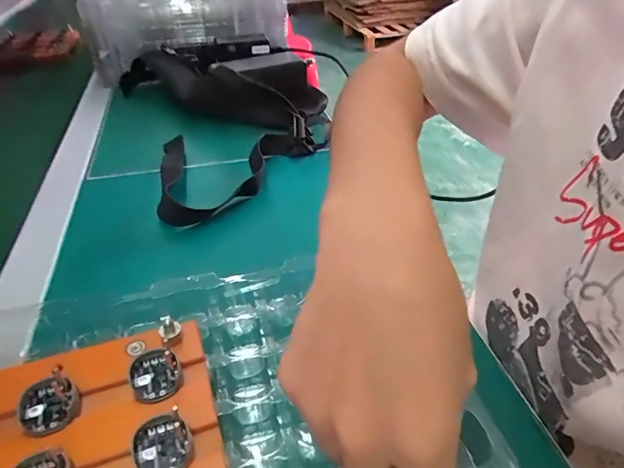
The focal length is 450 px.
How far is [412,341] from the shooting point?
16.7 cm

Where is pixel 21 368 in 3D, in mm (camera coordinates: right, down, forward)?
(-156, 72, 241)

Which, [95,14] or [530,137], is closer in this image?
[530,137]

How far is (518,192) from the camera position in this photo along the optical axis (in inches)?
10.84

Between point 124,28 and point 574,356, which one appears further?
point 124,28

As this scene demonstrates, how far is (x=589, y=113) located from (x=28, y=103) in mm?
1045

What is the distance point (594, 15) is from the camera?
219 millimetres

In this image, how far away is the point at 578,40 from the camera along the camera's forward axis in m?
0.23

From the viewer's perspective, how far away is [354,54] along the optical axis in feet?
8.92

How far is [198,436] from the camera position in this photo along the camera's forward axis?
0.708 ft

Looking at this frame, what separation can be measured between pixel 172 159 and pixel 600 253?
403 millimetres

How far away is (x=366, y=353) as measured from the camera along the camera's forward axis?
169mm

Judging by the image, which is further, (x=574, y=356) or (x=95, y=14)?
(x=95, y=14)

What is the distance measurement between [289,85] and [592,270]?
485 mm

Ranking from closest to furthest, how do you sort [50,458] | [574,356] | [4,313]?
[50,458] → [574,356] → [4,313]

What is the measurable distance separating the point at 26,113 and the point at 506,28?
3.358 ft

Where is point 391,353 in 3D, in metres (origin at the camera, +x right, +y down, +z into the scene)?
(0.030, 0.045, 0.167)

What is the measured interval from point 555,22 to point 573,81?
3.3 cm

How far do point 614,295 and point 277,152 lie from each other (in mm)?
372

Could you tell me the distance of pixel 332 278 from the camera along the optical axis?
0.18 meters

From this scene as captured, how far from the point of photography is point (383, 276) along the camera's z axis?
17.6 cm

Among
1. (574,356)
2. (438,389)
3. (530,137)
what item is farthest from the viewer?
(530,137)

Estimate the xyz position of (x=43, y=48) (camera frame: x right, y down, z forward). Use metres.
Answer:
(-0.471, -0.325, 0.783)
